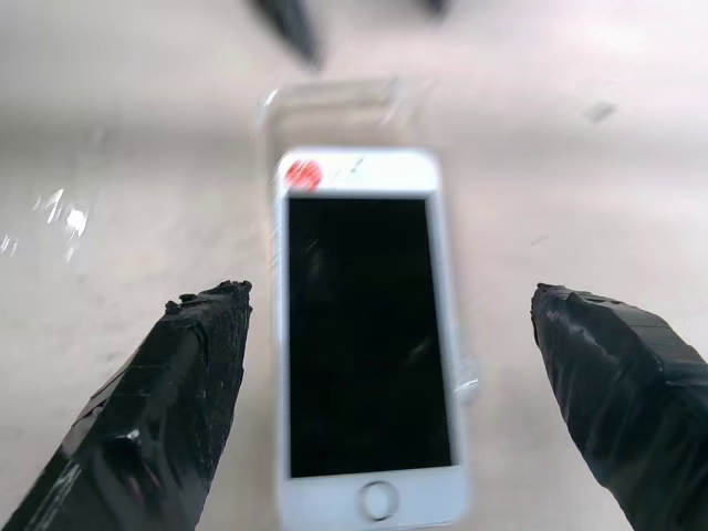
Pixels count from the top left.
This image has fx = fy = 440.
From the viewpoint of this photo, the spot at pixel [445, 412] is 14 cm away.
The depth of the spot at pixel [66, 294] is 14 cm.
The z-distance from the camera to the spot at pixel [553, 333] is 9 cm.
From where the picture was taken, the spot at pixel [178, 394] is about 6 cm away.
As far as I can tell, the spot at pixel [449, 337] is 14 cm from the camera.
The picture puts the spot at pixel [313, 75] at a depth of 18 cm.
